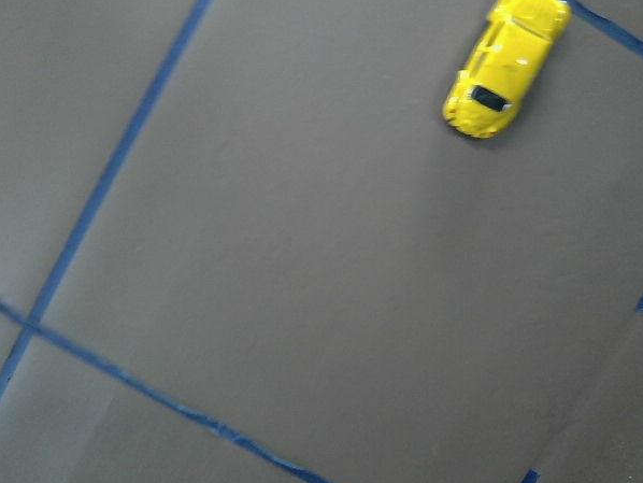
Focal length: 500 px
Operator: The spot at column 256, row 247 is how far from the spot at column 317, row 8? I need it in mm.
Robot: 179mm
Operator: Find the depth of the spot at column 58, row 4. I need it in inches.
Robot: 14.2in
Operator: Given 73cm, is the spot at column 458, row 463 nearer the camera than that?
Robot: yep
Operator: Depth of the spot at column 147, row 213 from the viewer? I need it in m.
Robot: 0.376m
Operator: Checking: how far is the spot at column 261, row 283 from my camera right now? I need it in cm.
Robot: 38.0cm
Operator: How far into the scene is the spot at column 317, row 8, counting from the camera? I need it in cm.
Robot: 35.7cm
